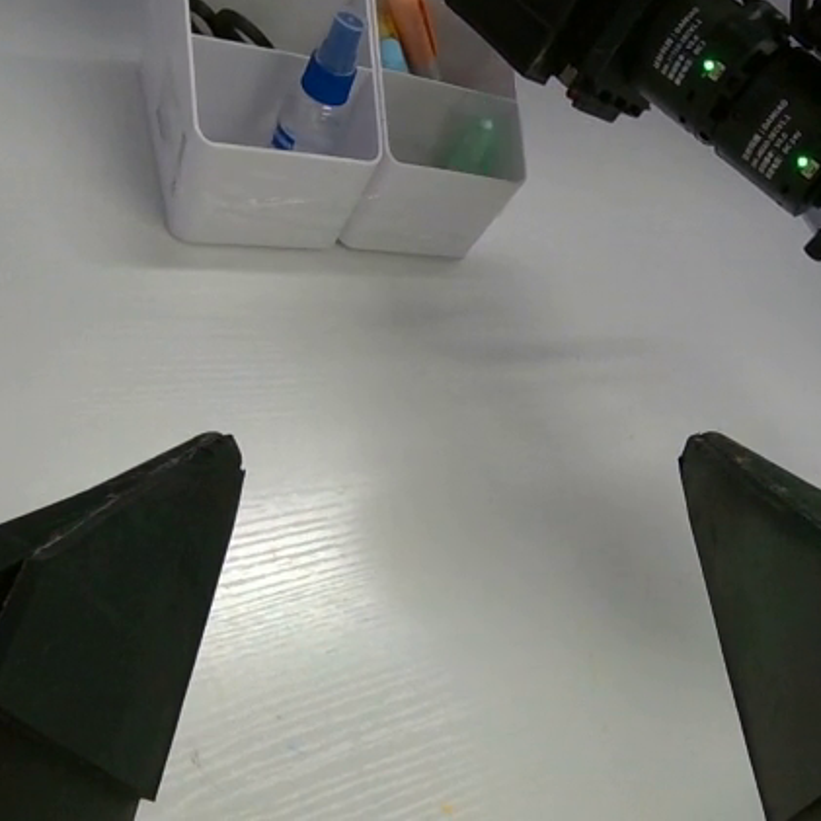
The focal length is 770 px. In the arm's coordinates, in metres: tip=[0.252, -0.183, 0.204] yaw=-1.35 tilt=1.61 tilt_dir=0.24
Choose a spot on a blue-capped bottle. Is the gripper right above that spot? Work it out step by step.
Blue-capped bottle: at (312, 110)
Spot straight below the gripper: (230, 717)
Gap right in the picture ~ -0.038 m, ignoring height (the point only appears right of the landing spot because of the viewpoint)
Gap up in the picture ~ 0.237 m
Picture right, in the arm's axes = (cos(yaw), sin(yaw)) = (cos(-1.35), sin(-1.35)) = (0.219, -0.976)
Picture up, in the arm's axes = (-sin(yaw), cos(yaw)) = (0.976, 0.219)
Move = gap right * picture right + gap up * picture up = -0.038 * (0.219, -0.976) + 0.237 * (0.976, 0.219) = (0.223, 0.089) m
Goal = tip + move = (0.252, -0.183) + (0.223, 0.089) = (0.475, -0.094) m
Distance to move = sqrt(0.223**2 + 0.089**2) = 0.240 m
Lined up (within 0.02 m)? 0.240 >= 0.02, so no
